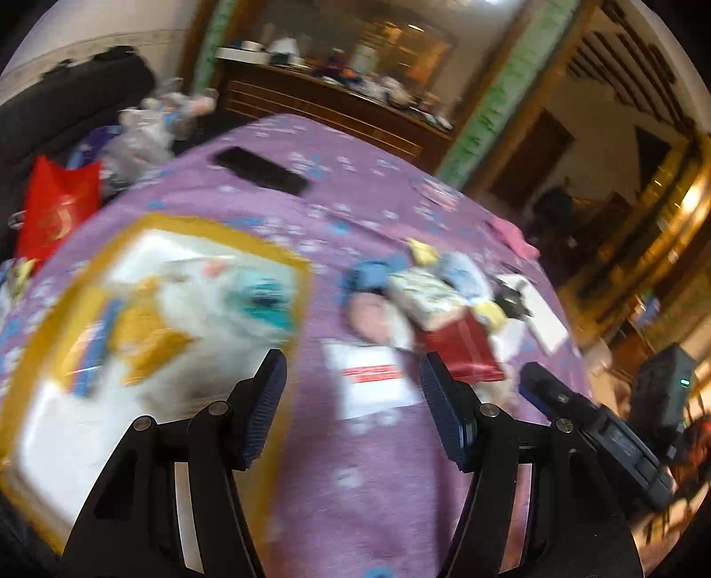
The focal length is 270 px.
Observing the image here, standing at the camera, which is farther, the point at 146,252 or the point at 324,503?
the point at 146,252

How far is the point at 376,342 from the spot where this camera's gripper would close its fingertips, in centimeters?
13.0

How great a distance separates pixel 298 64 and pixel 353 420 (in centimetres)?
134.4

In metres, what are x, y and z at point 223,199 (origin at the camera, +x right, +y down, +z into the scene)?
(-0.158, -0.113, 0.299)

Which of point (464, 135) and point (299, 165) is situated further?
point (464, 135)

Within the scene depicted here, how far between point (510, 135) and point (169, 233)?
1.41m

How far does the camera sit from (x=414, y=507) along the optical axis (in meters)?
0.17

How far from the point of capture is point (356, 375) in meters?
0.23

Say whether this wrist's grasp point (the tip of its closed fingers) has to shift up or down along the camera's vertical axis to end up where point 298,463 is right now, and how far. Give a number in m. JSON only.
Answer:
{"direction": "down", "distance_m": 0.089}

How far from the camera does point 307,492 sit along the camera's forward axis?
153 mm

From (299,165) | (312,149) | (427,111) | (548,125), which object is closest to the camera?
(299,165)

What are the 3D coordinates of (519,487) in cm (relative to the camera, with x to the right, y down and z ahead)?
(18.7, 21.9, 20.4)

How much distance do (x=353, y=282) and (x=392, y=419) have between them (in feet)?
0.48

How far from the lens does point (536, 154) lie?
10.811 ft

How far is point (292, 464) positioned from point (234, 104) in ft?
4.72

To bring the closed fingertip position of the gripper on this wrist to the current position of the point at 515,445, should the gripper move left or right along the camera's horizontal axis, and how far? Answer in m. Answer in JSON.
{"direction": "right", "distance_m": 0.045}

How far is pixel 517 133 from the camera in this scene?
37.95 inches

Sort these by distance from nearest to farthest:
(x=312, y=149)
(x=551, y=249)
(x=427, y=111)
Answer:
(x=312, y=149)
(x=427, y=111)
(x=551, y=249)

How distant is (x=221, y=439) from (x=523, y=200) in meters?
4.91

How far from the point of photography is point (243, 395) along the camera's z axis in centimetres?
8.2

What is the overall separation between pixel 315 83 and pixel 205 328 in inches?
46.80

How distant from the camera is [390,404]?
0.23m

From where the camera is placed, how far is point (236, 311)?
0.18 m

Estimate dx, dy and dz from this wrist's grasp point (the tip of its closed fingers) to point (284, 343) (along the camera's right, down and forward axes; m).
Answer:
(-0.049, 0.003, 0.063)

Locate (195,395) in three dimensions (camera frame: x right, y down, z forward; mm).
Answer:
(-109, 73, 158)

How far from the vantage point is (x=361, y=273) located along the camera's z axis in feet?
0.94

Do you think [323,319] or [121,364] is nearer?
[121,364]
